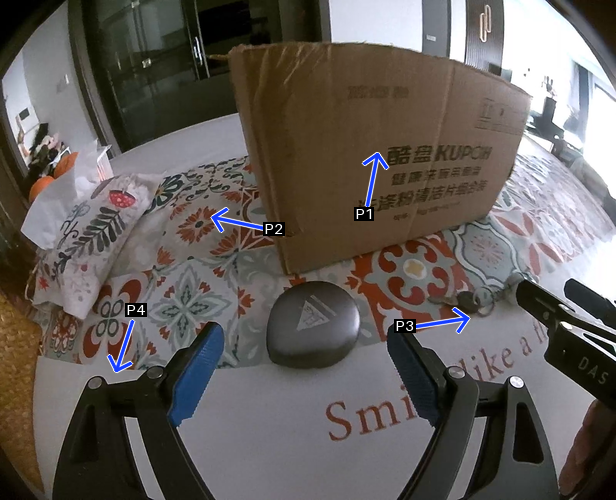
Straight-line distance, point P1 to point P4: 244 mm.
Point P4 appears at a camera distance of 133 mm.
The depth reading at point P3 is 144 mm.
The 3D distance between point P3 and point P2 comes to 252 mm.
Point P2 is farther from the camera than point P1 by 121 mm.
